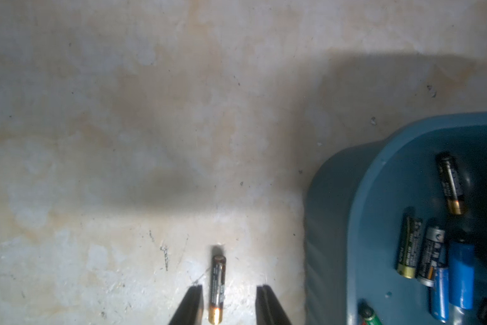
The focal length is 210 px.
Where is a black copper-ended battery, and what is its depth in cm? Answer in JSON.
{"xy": [218, 273], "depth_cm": 14.3}
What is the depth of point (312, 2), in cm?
14.8
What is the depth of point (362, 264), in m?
0.16
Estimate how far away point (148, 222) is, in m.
0.14
